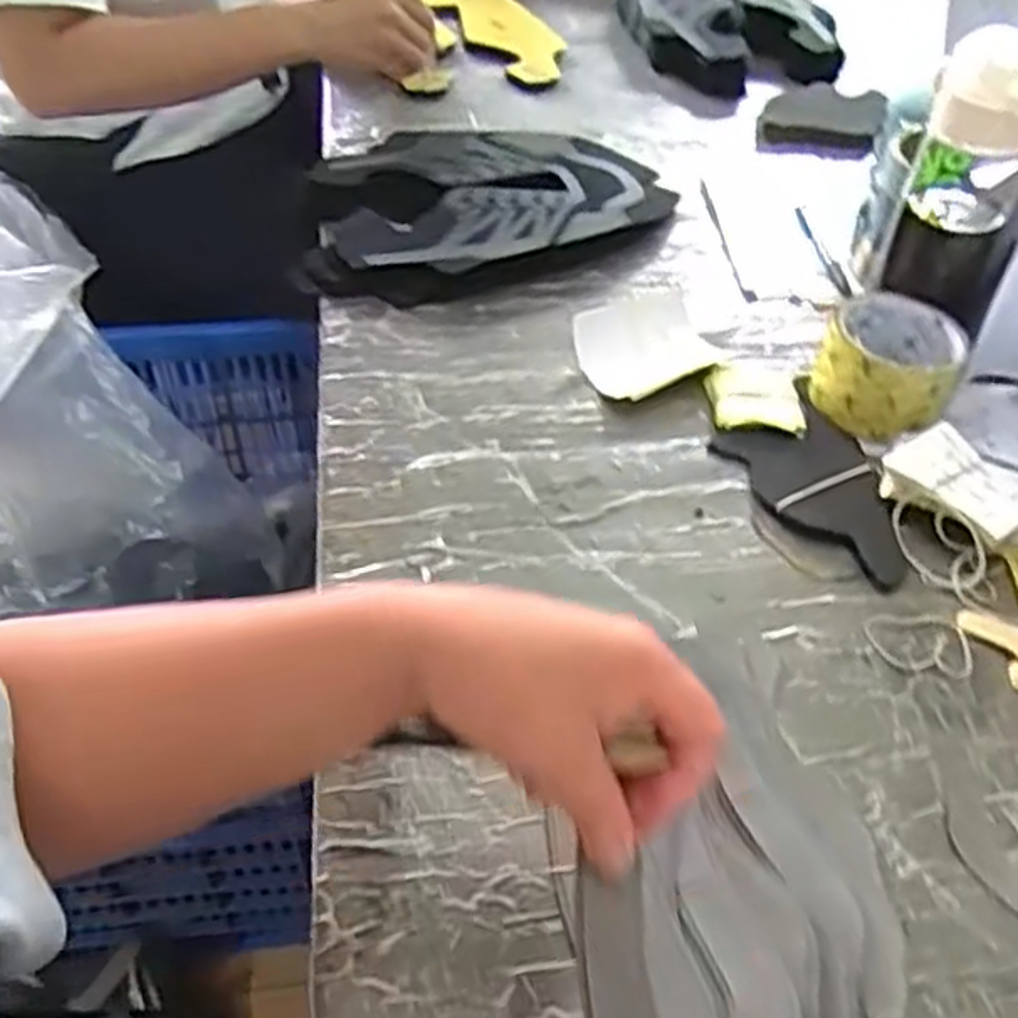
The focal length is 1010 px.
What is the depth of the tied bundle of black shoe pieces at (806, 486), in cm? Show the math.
Edges: (757, 428), (894, 590)
Real size ≈ 13.3 cm
Apparent size = √((894 - 757)² + (590 - 428)²) = 212 px
Distance = focal length · real size / apparent size = 1010 · 13.3 / 212 = 63.4 cm
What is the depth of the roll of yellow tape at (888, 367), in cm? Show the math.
Edges: (921, 302), (849, 434)
Real size ≈ 10.1 cm
Apparent size = √((921 - 849)² + (434 - 302)²) = 150 px
Distance = focal length · real size / apparent size = 1010 · 10.1 / 150 = 68.0 cm
